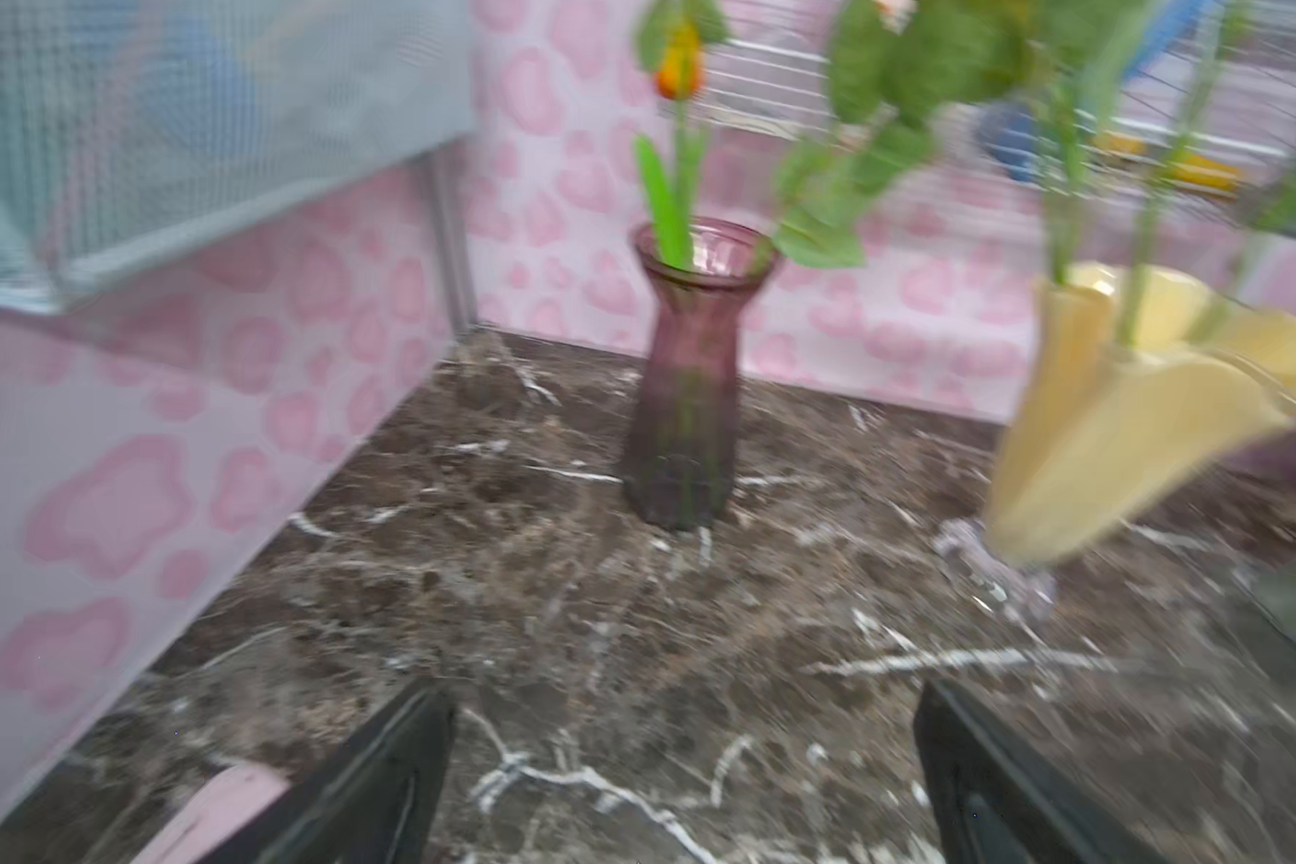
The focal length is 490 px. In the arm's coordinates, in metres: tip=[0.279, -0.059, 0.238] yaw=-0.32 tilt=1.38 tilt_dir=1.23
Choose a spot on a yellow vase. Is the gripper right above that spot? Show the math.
Yellow vase: at (1130, 416)
Where the gripper would land: below the picture
Error right in the picture ≈ 0.248 m
Error up in the picture ≈ 0.168 m
Picture right, in the arm's axes = (cos(yaw), sin(yaw)) = (cos(-0.32), sin(-0.32)) = (0.949, -0.315)
Picture up, in the arm's axes = (-sin(yaw), cos(yaw)) = (0.315, 0.949)
Move = error right × picture right + error up × picture up = 0.248 × (0.949, -0.315) + 0.168 × (0.315, 0.949) = (0.288, 0.081) m
New position = tip + move = (0.279, -0.059) + (0.288, 0.081) = (0.567, 0.022) m
Length of the move = √(0.288² + 0.081²) = 0.299 m
Lined up (within 0.02 m)? 0.299 ≥ 0.02, so no
